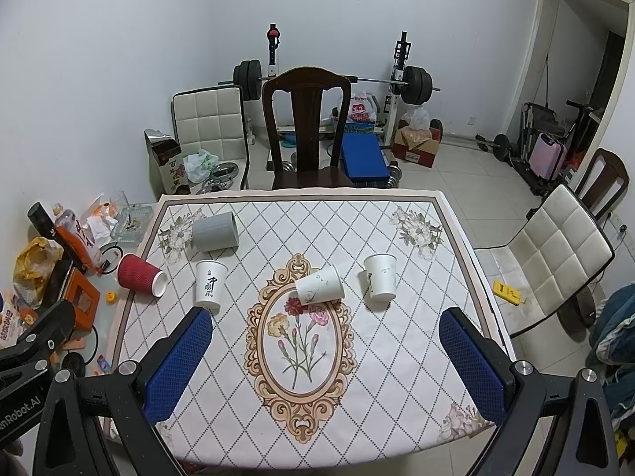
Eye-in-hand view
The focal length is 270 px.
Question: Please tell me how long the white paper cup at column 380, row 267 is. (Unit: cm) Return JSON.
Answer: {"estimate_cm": 10}

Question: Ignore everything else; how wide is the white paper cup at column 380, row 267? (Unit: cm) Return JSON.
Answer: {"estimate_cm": 6}

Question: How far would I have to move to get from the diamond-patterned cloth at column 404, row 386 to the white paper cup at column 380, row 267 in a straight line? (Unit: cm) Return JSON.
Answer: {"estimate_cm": 25}

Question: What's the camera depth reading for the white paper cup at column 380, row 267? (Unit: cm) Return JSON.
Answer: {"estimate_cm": 56}

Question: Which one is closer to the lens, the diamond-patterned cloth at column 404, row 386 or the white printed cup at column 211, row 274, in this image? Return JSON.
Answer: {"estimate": "diamond-patterned cloth"}

